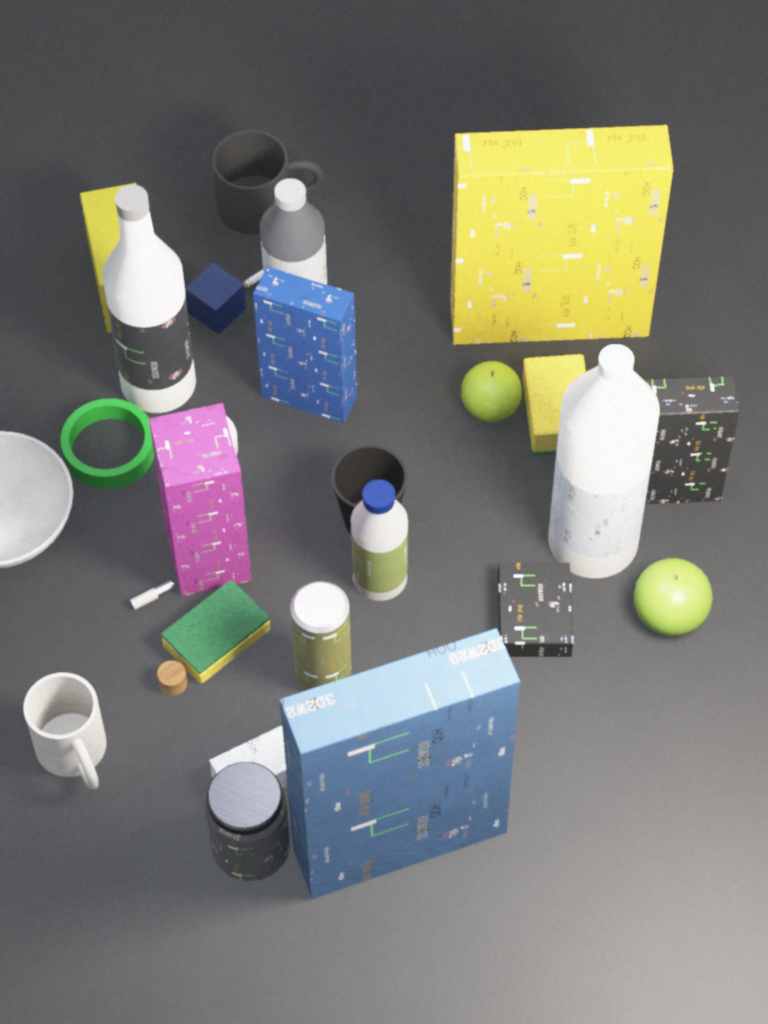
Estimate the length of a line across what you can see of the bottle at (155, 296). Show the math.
True size: about 7.5 cm
Opposite edges: (107, 303), (184, 293)
Size in pixels = sqrt((184 - 107)^2 + (303 - 293)^2) = 78 px
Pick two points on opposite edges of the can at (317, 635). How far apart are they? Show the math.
True size: about 5.1 cm
Opposite edges: (293, 637), (349, 634)
Size in pixels = sqrt((349 - 293)^2 + (637 - 634)^2) = 56 px
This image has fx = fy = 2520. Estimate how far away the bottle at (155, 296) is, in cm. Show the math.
Depth = focal length * true size / size in pixels = 2520 * 7.5 / 78 = 242.3 cm
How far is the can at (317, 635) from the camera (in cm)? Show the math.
Depth = focal length * true size / size in pixels = 2520 * 5.1 / 56 = 229.5 cm
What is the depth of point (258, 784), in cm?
221.3
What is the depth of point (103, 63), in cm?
279.2
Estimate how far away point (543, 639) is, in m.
2.383
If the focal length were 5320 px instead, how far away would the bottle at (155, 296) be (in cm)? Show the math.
Depth = focal length * true size / size in pixels = 5320 * 7.5 / 78 = 511.5 cm
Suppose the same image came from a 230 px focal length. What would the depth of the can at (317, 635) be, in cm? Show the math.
Depth = focal length * true size / size in pixels = 230 * 5.1 / 56 = 20.9 cm
